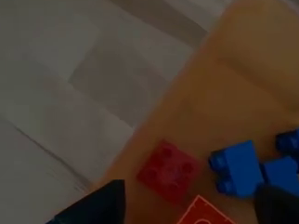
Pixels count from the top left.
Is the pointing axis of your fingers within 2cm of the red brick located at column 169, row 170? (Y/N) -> N.
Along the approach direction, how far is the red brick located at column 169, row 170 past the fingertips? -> The approach depth from the fingertips to the red brick located at column 169, row 170 is about 7.6cm.
